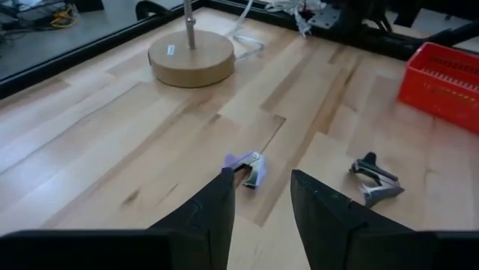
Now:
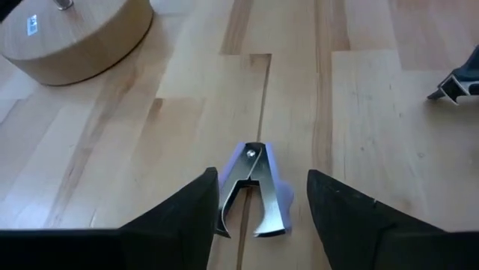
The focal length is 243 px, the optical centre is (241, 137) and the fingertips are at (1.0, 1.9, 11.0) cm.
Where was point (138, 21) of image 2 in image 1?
[224, 71]
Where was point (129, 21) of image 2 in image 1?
[220, 69]
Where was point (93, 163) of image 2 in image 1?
[172, 130]
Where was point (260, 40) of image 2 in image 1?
[284, 110]
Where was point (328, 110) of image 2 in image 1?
[300, 157]
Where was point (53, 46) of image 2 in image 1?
[178, 66]
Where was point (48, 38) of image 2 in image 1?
[176, 60]
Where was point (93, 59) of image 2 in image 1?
[192, 80]
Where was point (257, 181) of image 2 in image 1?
[252, 167]
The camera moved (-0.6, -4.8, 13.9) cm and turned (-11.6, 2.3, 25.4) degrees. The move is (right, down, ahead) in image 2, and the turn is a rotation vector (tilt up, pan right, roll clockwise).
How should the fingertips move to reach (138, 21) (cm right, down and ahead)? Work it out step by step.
Match in image 1: (224, 71)
Lens distortion: small
Without the rotation = (224, 71) rotated by (11.6, -2.3, -25.4) degrees = (173, 33)
Parallax in x = 173 - 138 = 35 px
Pixels from centre = 173 - 241 = -68 px
Depth = (focal length * move right - pixels from centre * move ahead) / parallax = (243 * (-0.6) - (-68) * 13.9) / 35 = (-145.8 - (-945.2)) / 35 = 799.4 / 35 = 22.8 cm
Right of the camera: about -9.8 cm
Down from the camera: about -11.0 cm
Offset = (right, down, depth) - fingertips = (-9.8, -11.0, 22.8) - (1.0, 1.9, 11.0) = (-10.8, -12.9, 11.8) cm
If I closed now, would that point be between the fingertips? no
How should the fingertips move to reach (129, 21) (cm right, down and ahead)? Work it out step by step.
Match in image 1: (220, 69)
Lens distortion: small
Without the rotation = (220, 69) rotated by (11.6, -2.3, -25.4) degrees = (168, 33)
Parallax in x = 168 - 129 = 39 px
Pixels from centre = 168 - 241 = -73 px
Depth = (focal length * move right - pixels from centre * move ahead) / parallax = (243 * (-0.6) - (-73) * 13.9) / 39 = (-145.8 - (-1014.7)) / 39 = 868.9 / 39 = 22.3 cm
Right of the camera: about -10.4 cm
Down from the camera: about -10.7 cm
Offset = (right, down, depth) - fingertips = (-10.4, -10.7, 22.3) - (1.0, 1.9, 11.0) = (-11.4, -12.6, 11.3) cm
If I closed now, would that point be between the fingertips? no
